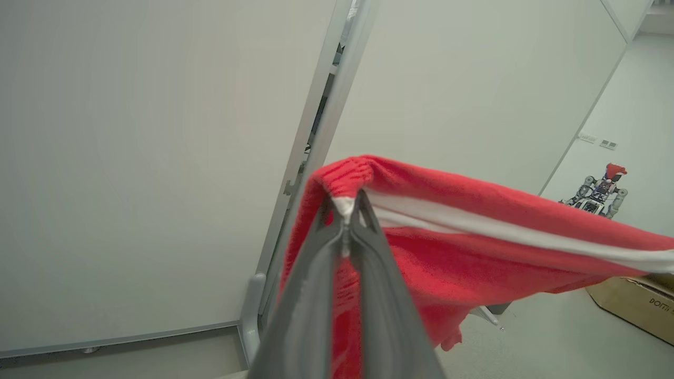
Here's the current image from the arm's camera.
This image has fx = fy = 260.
The estimated depth of point (92,211) from the camera is 42.9 cm.
Measured in 3D, the distance from point (124,292) to point (404,183) is 68.1 cm.
Point (124,292) lies at roughly 52.4 cm from the camera.
The depth gap between point (59,143) and the farther point (578,155) is 282.6 cm.
Comparing point (404,183) and point (268,237), the more distant object is point (268,237).
The depth of point (225,160) is 49.6 cm.
